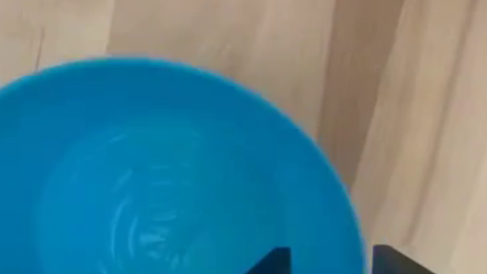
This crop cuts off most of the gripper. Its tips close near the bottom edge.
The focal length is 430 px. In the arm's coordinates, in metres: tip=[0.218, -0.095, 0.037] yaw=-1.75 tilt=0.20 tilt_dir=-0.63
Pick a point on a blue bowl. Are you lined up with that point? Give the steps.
Blue bowl: at (112, 214)
Where the gripper would land: (321, 234)
Error right in the image: about -0.069 m
Error up in the image: about 0.003 m
Image right, in the arm's axes = (cos(yaw), sin(yaw)) = (cos(-1.75), sin(-1.75)) = (-0.178, -0.984)
Image up, in the arm's axes = (-sin(yaw), cos(yaw)) = (0.984, -0.178)
Move = error right * image right + error up * image up = -0.069 * (-0.178, -0.984) + 0.003 * (0.984, -0.178) = (0.015, 0.067) m
Goal = tip + move = (0.218, -0.095) + (0.015, 0.067) = (0.233, -0.028) m
Distance to move = sqrt(0.015^2 + 0.067^2) = 0.069 m
Lined up (within 0.02 m)? 0.069 >= 0.02, so no
